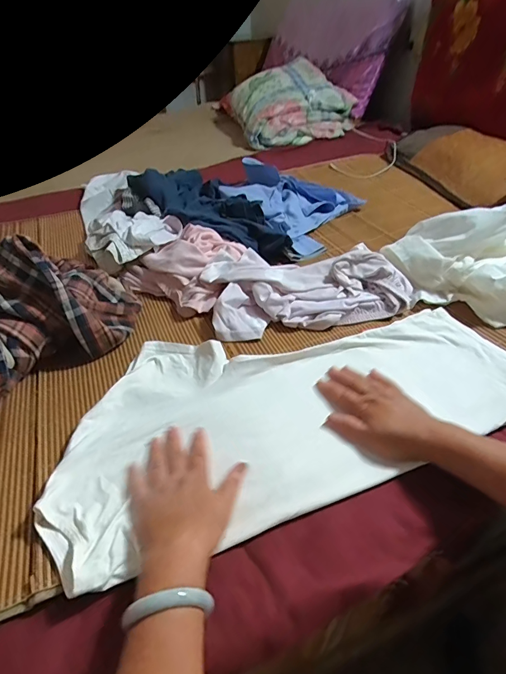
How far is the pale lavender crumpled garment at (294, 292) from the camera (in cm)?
73.1
